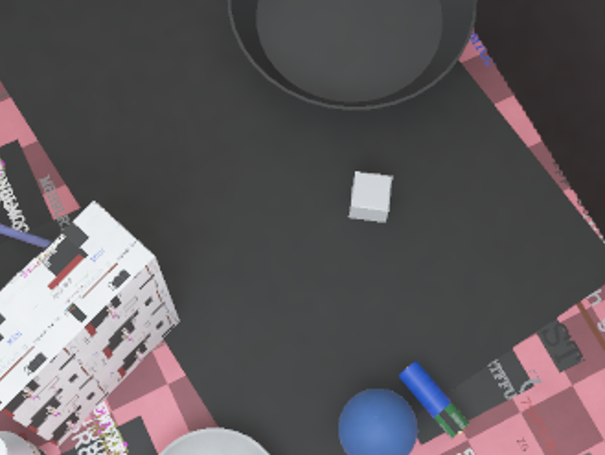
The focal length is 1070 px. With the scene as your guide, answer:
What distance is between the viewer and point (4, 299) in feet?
2.493

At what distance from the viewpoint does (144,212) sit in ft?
3.276

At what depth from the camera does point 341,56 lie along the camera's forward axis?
104.9 cm

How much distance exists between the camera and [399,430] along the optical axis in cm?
87.8

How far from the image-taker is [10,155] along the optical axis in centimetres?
101.5

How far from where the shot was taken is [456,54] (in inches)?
39.74

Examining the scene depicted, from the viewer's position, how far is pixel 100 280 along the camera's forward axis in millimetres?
765

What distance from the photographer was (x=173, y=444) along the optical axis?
902 mm

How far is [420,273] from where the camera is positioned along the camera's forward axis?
0.985 meters
